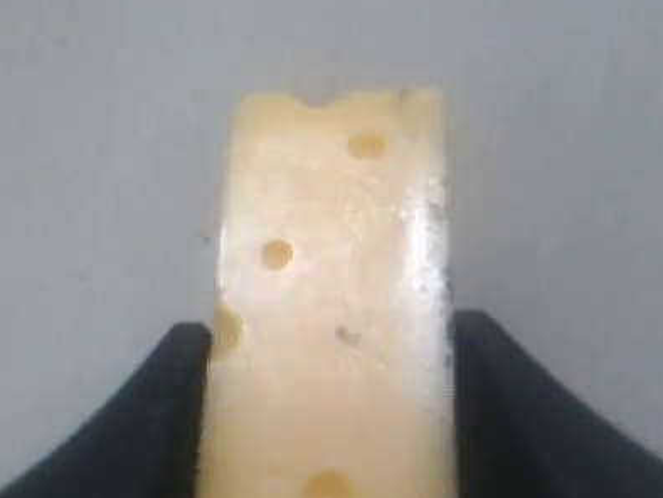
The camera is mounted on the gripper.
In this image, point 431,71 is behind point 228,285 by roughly 0.023 m.
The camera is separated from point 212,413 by 0.114 m.
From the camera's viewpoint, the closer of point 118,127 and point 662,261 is point 662,261.
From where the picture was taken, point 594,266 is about 0.139 m away.
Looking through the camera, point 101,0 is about 0.163 m away.
